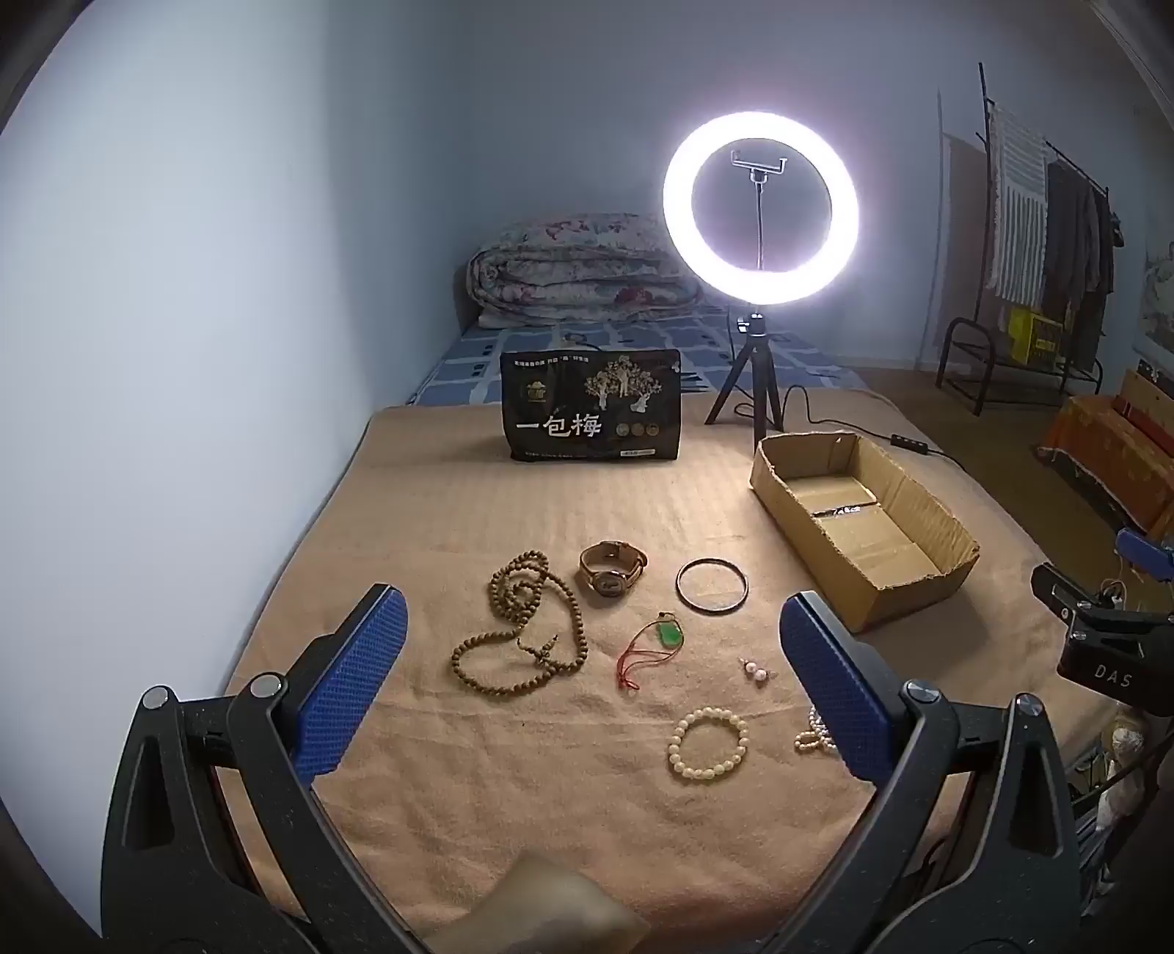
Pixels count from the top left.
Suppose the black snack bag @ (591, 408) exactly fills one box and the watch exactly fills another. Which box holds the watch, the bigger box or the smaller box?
the smaller box
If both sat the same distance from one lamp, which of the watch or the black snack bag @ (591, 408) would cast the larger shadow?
the black snack bag
